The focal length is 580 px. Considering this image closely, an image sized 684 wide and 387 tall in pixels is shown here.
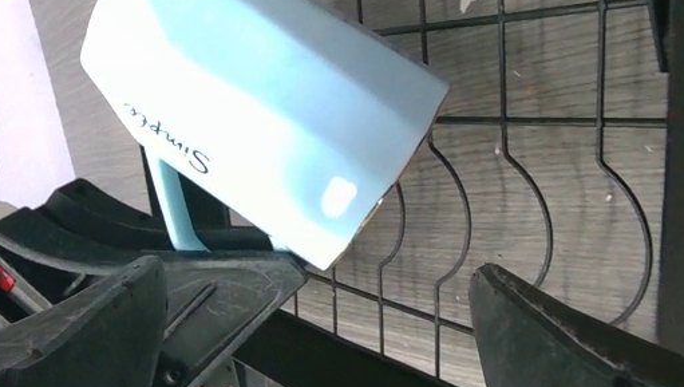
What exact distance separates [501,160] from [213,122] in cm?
12.6

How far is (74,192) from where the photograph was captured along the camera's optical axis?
257mm

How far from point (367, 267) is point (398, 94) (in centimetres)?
16.3

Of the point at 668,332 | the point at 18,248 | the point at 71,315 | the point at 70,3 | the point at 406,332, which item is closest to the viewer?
the point at 71,315

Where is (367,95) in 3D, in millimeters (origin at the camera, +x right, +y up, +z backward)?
(8, 29, -174)

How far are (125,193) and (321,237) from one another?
1.484 ft

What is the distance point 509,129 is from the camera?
0.785 feet

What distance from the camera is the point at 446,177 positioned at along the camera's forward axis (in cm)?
27.0

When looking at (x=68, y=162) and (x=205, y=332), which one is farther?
(x=68, y=162)

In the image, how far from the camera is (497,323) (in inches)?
5.07

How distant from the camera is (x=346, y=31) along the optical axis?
0.18 metres

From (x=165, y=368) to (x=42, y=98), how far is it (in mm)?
615

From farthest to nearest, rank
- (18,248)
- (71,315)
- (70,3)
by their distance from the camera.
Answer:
(70,3), (18,248), (71,315)

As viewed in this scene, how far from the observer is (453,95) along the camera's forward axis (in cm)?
25.7

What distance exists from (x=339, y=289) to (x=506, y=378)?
0.20 meters

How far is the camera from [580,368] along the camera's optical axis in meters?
0.09

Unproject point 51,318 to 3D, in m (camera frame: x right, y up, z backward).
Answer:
(-0.052, -0.022, -0.101)

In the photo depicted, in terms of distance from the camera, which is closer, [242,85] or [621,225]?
[242,85]

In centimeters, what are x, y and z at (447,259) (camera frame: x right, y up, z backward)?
(5.1, -3.2, -28.1)

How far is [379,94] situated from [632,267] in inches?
4.65

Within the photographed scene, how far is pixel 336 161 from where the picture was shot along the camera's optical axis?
17.4 cm

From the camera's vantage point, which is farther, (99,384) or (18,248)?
(18,248)

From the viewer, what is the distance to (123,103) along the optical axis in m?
0.19
